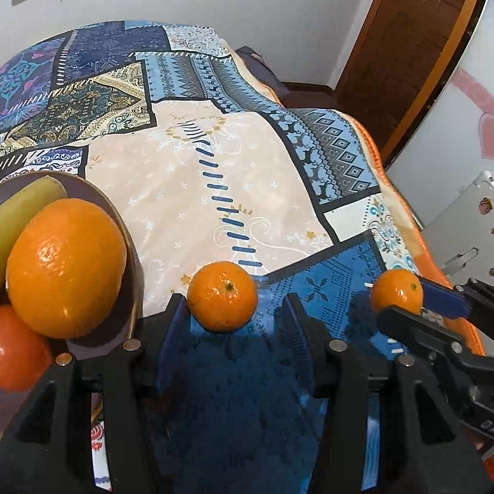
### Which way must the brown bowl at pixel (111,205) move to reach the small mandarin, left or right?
right

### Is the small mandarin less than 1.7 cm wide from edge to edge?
no

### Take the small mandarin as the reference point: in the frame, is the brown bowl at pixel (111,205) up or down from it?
up

